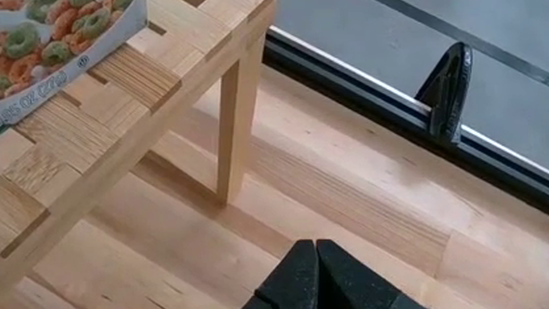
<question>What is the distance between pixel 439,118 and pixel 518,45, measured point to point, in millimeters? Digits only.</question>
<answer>1690</answer>
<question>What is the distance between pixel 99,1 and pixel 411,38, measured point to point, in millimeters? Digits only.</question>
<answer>1701</answer>
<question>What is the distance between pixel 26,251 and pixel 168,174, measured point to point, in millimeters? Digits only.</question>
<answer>193</answer>
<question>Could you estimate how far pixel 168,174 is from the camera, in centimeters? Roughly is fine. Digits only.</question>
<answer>30</answer>
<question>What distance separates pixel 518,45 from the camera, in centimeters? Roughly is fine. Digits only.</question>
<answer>173</answer>
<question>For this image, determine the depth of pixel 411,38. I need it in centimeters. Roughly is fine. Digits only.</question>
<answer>167</answer>
